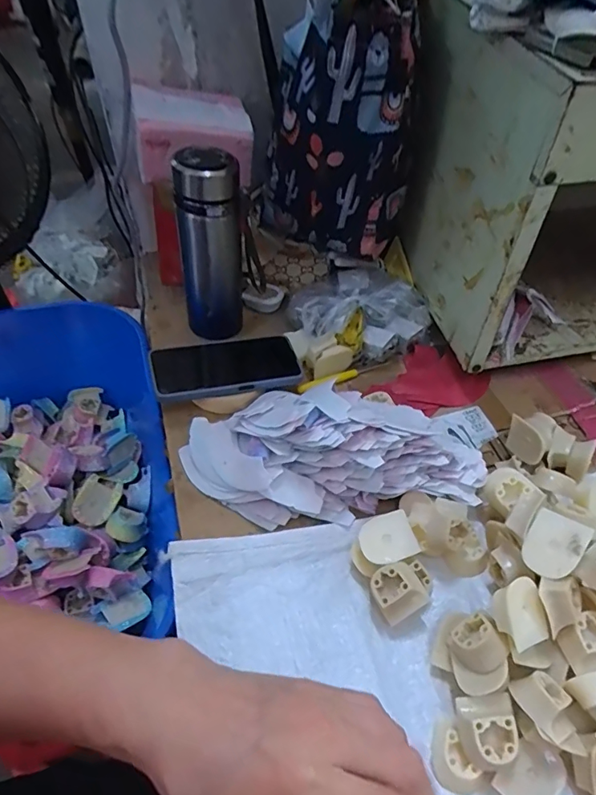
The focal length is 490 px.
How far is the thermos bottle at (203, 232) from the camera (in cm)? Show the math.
Edges: (203, 146), (219, 340)
Real size ≈ 22.5 cm
Size in pixels = √((219 − 203)² + (340 − 146)²) = 195 px
Depth = focal length × real size ÷ size in pixels = 490 × 22.5 ÷ 195 = 56.5 cm
